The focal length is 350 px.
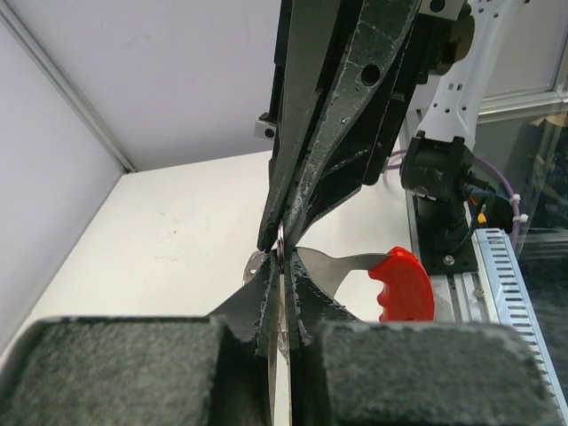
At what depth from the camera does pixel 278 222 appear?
13.5 cm

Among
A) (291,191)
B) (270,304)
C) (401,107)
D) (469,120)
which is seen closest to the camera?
(270,304)

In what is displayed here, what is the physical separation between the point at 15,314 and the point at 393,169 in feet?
2.502

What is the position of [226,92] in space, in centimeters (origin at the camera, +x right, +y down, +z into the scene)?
(-12.6, -26.9, 75.6)

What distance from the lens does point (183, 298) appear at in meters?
0.571

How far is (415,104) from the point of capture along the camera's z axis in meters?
0.724

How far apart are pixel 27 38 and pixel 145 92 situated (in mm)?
248

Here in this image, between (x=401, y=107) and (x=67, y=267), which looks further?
(x=67, y=267)

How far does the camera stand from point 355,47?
14.0 cm

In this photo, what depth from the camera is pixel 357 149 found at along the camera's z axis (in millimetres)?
175

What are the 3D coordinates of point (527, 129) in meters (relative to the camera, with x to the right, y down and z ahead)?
(0.445, -0.160, 0.630)

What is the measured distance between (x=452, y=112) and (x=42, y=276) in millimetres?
802

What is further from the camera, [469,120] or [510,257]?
[510,257]

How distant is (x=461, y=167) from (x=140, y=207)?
0.657 metres

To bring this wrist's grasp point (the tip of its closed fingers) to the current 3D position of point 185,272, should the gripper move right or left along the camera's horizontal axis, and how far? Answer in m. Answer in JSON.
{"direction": "left", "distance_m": 0.174}

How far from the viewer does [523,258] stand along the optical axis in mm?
448

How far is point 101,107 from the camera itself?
841 mm

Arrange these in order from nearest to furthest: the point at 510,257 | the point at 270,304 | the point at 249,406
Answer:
the point at 249,406, the point at 270,304, the point at 510,257

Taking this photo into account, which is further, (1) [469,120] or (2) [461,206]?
(2) [461,206]

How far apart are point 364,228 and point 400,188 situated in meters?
0.102

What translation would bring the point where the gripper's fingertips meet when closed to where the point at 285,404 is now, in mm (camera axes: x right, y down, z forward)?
(0, 43, -37)

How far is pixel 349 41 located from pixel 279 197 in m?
0.071

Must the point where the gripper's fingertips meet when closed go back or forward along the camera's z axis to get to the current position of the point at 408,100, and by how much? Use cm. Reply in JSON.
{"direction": "forward", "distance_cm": 2.0}

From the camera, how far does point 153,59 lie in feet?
2.381

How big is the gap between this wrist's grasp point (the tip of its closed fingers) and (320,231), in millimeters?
434

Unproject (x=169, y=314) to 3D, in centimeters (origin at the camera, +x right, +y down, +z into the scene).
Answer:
(-18.4, 15.8, 55.7)

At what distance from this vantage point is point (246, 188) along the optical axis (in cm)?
71.8
